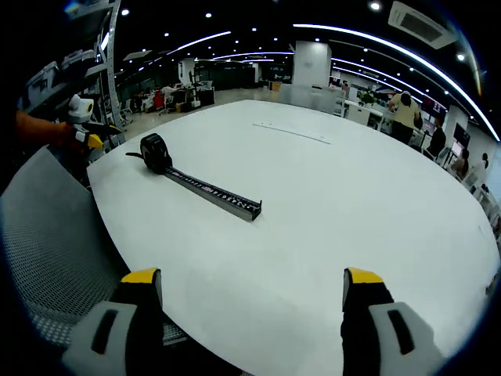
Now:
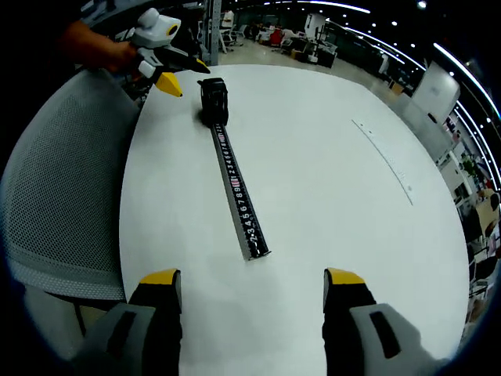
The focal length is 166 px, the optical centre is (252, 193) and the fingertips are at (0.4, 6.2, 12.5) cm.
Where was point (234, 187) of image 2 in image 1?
[208, 191]
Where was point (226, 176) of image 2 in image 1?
[198, 189]
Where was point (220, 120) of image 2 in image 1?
[167, 165]
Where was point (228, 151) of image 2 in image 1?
[187, 178]
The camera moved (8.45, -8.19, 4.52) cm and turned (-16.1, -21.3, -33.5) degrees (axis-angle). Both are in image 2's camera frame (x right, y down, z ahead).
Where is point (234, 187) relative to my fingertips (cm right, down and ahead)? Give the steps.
Match in image 1: (208, 191)
Lens distortion: small
Corrected for the turn = (208, 191) rotated by (16.1, 21.3, 33.5) degrees = (290, 138)
Parallax in x = 290 - 234 = 56 px
Pixels from centre = 290 - 252 = 38 px
Depth = (focal length * move right - pixels from centre * move ahead) / parallax = (166 * 8.45 - 38 * 4.52) / 56 = (1402.7 - 171.76) / 56 = 1230.94 / 56 = 22.0 cm
Right of the camera = (x - centre x) * depth / focal length = (234 - 252) * 22.0 / 166 = -2.4 cm
Down from the camera = (y - centre y) * depth / focal length = (187 - 193) * 22.0 / 166 = -0.8 cm
Offset = (right, down, depth) - fingertips = (-2.4, -0.8, 22.0) - (0.4, 6.2, 12.5) = (-2.8, -7.0, 9.5) cm
Would closing now pinch that exact spot? no
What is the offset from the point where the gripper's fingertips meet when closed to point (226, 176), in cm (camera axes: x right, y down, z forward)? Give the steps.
Match in image 1: (198, 189)
Lens distortion: small
Corrected for the turn = (198, 189) rotated by (16.1, 21.3, 33.5) degrees = (282, 131)
Parallax in x = 282 - 226 = 56 px
Pixels from centre = 282 - 252 = 30 px
Depth = (focal length * move right - pixels from centre * move ahead) / parallax = (166 * 8.45 - 30 * 4.52) / 56 = (1402.7 - 135.6) / 56 = 1267.1 / 56 = 22.6 cm
Right of the camera = (x - centre x) * depth / focal length = (226 - 252) * 22.6 / 166 = -3.5 cm
Down from the camera = (y - centre y) * depth / focal length = (176 - 193) * 22.6 / 166 = -2.3 cm
Offset = (right, down, depth) - fingertips = (-3.5, -2.3, 22.6) - (0.4, 6.2, 12.5) = (-3.9, -8.5, 10.1) cm
Would closing now pinch that exact spot? no
